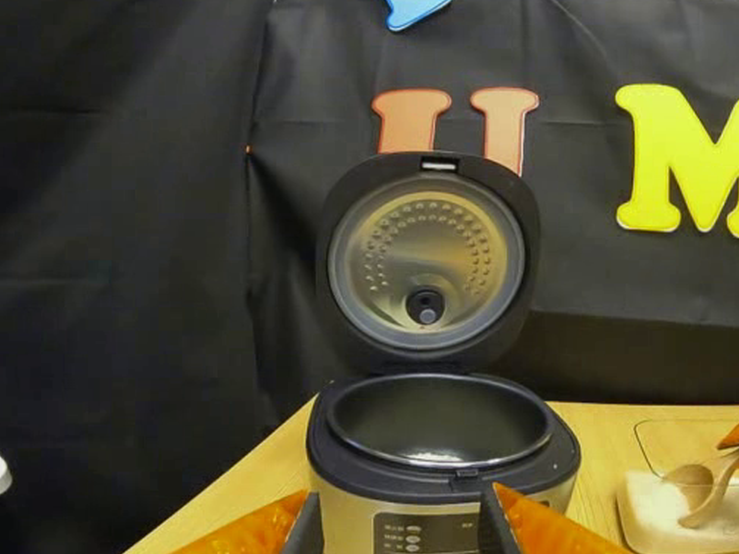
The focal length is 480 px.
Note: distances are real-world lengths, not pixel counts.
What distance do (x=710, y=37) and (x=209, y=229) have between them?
1061 mm

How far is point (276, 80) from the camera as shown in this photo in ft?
3.085

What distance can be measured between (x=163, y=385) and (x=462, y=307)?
681 millimetres

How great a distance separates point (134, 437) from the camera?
823 mm

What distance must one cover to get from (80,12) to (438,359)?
0.947m

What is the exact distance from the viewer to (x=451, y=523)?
262 mm

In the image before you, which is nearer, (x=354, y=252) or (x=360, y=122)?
(x=354, y=252)

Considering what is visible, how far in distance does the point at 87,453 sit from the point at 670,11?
1.482 meters

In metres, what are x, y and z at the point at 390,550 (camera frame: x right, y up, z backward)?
(0.010, -0.216, -0.273)

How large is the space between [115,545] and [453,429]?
0.906 meters

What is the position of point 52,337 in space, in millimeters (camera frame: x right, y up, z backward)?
(-598, -116, -718)

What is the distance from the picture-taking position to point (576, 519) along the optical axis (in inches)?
15.46

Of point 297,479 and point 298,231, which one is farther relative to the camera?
point 298,231

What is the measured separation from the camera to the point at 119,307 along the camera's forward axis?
80.4 centimetres

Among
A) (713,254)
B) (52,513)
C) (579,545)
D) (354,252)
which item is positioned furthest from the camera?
(52,513)

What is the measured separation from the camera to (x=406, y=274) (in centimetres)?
47.8

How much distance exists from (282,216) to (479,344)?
587mm

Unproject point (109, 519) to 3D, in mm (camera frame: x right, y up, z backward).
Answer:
(-584, -579, -765)

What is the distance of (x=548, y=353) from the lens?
0.755m

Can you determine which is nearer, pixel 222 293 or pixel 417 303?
pixel 417 303

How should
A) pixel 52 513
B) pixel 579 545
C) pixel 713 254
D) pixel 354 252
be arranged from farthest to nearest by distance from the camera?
pixel 52 513 → pixel 713 254 → pixel 354 252 → pixel 579 545

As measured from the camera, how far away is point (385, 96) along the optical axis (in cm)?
87.2

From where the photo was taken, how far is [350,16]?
3.028 feet
